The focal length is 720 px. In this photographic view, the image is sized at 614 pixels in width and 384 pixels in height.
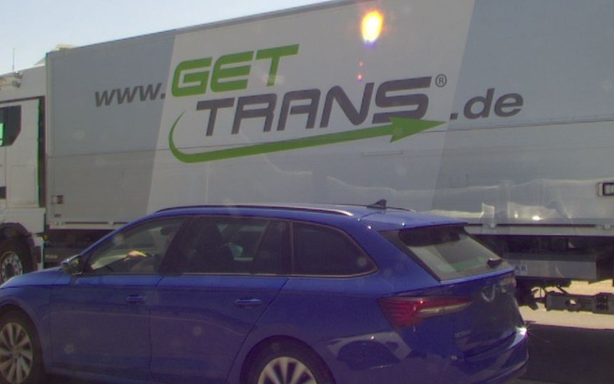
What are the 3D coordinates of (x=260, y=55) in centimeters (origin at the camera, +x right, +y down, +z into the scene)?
(-54, -155, 854)

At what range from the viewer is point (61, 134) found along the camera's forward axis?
10.5 m

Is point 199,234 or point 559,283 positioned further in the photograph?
point 559,283

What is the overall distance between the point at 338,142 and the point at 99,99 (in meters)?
3.95

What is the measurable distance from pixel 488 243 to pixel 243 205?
170cm

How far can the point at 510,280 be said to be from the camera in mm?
4370

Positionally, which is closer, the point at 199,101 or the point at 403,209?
the point at 403,209

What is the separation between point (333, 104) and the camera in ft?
26.2

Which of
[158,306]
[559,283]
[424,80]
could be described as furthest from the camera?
[424,80]

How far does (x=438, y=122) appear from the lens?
7.28 m

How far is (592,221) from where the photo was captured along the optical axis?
6389mm

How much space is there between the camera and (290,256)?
15.1 ft

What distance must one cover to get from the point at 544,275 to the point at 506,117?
1.51 meters

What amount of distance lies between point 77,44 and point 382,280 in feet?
28.4

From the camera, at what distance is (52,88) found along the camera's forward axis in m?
10.7

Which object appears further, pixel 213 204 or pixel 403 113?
pixel 403 113

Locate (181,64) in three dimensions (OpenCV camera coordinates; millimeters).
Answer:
(-1589, -1564, 9251)

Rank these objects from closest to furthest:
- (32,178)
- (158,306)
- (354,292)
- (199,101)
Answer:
(354,292)
(158,306)
(199,101)
(32,178)

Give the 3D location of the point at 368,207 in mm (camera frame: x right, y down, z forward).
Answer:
(467, 112, 5378)

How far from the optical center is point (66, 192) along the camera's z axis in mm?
10527

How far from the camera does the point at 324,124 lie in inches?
315

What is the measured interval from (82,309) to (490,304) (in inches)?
115

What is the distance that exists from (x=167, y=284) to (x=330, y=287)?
1.25 metres
